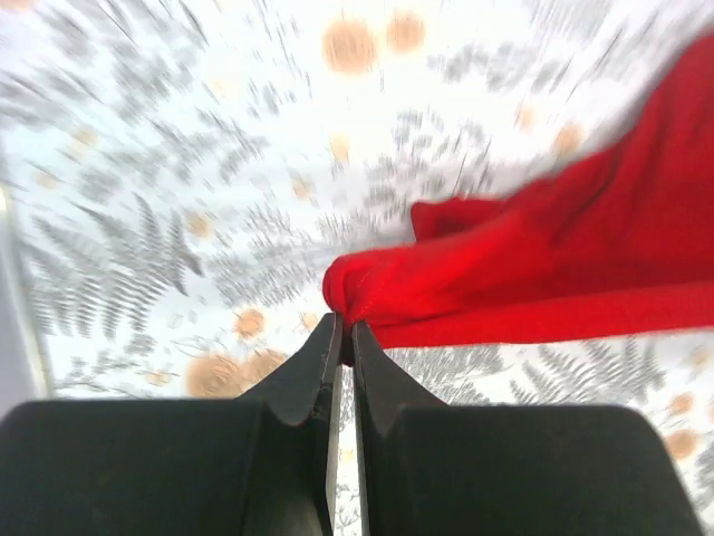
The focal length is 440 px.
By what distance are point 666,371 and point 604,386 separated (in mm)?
57

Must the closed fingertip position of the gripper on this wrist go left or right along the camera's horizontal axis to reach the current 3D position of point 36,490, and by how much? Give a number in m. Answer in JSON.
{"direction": "left", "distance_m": 0.020}

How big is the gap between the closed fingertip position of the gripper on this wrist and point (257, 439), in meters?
0.108

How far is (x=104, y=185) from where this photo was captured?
30.7cm

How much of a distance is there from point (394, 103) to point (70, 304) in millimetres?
278

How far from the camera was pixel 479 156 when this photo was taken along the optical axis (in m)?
0.324

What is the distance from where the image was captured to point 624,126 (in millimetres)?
329

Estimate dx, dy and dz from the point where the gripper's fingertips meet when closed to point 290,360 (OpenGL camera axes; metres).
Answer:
(-0.012, -0.002, 0.048)

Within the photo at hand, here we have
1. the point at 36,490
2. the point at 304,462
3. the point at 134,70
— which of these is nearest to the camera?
the point at 36,490

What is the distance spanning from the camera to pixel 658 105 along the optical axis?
0.322m

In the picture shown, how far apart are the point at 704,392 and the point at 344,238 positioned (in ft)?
1.123

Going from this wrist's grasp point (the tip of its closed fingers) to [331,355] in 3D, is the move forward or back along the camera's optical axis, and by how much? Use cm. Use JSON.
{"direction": "back", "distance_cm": 4.4}

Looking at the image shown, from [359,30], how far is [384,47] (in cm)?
2.0

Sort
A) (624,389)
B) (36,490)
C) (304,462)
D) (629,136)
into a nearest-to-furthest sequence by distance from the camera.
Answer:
(36,490)
(304,462)
(629,136)
(624,389)

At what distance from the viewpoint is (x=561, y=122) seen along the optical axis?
1.065 ft

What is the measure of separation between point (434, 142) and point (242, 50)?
14.9 cm

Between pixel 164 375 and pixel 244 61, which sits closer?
pixel 244 61

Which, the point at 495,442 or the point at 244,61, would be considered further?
the point at 244,61

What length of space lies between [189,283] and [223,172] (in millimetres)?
85

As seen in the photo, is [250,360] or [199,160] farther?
[250,360]

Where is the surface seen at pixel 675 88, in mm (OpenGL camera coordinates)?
(241, 135, -319)

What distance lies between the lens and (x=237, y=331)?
1.092ft

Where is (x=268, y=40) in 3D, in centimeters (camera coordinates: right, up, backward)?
(-5.5, 15.9, -29.9)

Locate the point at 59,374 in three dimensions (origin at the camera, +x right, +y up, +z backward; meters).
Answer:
(-0.219, -0.078, -0.328)

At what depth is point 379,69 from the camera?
30.8cm

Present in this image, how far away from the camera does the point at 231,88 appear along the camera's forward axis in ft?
0.992

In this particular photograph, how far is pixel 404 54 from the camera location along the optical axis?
30.7 centimetres
